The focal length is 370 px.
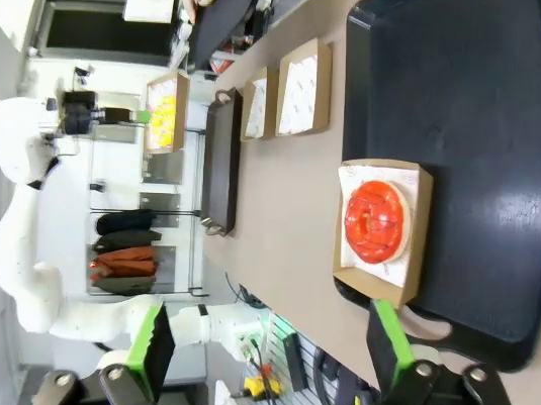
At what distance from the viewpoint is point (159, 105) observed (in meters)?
0.649

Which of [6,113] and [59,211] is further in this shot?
[59,211]

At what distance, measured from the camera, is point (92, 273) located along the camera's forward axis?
13.036 feet

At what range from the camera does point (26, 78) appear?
138.36 inches

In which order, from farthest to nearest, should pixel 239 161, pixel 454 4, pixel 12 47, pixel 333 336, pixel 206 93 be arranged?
pixel 206 93 → pixel 12 47 → pixel 239 161 → pixel 333 336 → pixel 454 4

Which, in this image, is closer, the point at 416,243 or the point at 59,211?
the point at 416,243

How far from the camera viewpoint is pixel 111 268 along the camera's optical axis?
404.6 centimetres

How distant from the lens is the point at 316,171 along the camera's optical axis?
1.885ft

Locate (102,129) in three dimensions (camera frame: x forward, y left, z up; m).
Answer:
(3.989, 1.988, 0.874)

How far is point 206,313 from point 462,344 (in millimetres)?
861

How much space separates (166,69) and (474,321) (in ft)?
15.128

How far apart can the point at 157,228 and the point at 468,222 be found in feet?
14.282

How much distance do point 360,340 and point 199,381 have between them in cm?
477.8

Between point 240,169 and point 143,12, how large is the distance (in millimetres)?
2595

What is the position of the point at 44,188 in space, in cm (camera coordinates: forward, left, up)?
(375.1, 264.8, 17.8)

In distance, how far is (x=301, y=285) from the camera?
1.968ft

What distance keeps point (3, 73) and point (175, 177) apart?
2413 millimetres

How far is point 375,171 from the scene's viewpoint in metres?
0.388

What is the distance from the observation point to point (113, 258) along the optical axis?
401.1 centimetres

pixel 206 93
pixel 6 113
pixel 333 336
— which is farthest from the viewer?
pixel 206 93

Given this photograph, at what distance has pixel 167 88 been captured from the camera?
0.631m

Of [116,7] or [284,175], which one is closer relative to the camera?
[284,175]

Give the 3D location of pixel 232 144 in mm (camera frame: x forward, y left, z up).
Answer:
(890, 94, 142)
